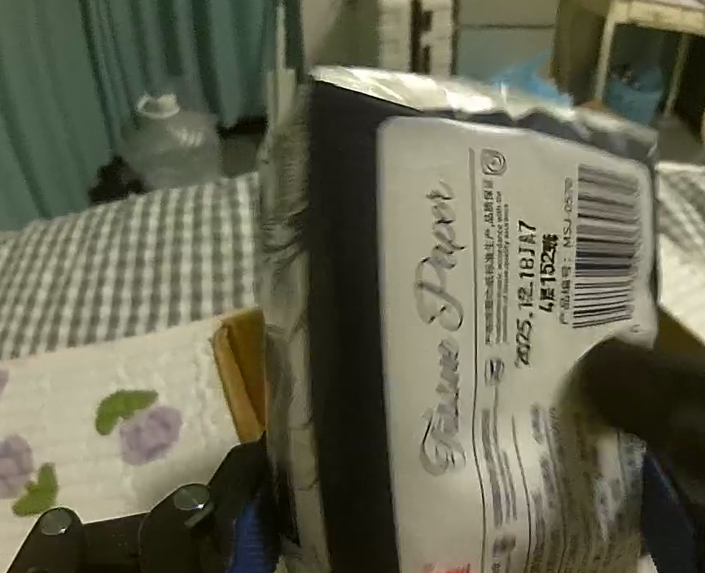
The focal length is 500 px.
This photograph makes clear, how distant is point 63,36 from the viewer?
144.7 centimetres

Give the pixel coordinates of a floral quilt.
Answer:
(17, 439)

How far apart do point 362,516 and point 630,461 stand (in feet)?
0.17

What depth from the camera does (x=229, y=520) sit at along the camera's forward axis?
76mm

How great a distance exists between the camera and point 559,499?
7.8 cm

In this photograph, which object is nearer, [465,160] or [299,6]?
[465,160]

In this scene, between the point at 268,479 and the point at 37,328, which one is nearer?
the point at 268,479

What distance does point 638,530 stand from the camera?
8.4cm

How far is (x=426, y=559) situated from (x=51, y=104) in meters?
1.84

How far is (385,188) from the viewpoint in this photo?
67 millimetres

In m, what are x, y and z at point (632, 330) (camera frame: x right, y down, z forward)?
(0.053, 0.009, 0.085)

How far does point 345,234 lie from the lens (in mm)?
66

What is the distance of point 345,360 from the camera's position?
0.224 feet

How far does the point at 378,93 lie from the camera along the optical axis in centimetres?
6.6

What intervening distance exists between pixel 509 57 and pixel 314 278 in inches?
71.74

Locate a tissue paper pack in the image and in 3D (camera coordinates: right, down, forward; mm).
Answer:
(465, 374), at (16, 13, 72)

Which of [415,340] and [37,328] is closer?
[415,340]

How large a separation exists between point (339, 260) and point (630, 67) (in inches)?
92.04

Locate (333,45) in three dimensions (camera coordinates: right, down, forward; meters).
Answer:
(-0.112, -0.961, 1.865)
